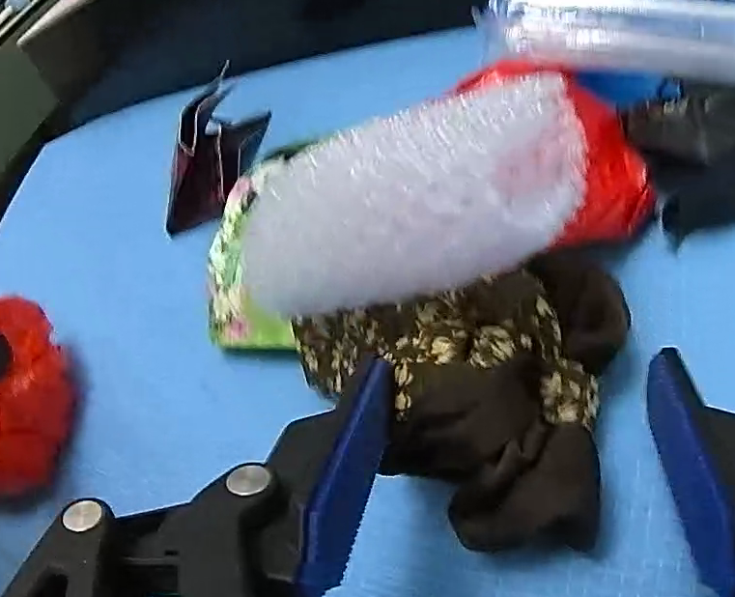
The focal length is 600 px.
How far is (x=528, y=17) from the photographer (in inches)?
6.61

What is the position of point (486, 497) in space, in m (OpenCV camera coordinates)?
(0.022, 0.040, 0.111)

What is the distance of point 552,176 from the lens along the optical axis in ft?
0.34

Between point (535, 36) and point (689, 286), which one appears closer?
point (689, 286)

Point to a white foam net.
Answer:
[421,196]

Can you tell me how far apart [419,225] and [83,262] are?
27.2 centimetres

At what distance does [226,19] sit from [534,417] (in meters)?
0.30

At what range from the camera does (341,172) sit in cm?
12.2

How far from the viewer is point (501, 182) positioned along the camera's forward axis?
0.10 m

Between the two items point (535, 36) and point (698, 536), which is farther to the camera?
point (535, 36)

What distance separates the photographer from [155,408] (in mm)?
217

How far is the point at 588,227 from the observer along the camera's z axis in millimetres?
146

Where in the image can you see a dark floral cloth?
[490,372]

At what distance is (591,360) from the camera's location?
0.410 ft

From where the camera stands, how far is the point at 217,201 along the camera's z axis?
26.6 centimetres

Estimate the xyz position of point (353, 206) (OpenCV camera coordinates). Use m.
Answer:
(-0.003, -0.018, 0.118)

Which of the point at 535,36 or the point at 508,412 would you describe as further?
the point at 535,36

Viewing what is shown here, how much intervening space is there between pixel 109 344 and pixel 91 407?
1.24 inches

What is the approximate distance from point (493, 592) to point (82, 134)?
0.49 m
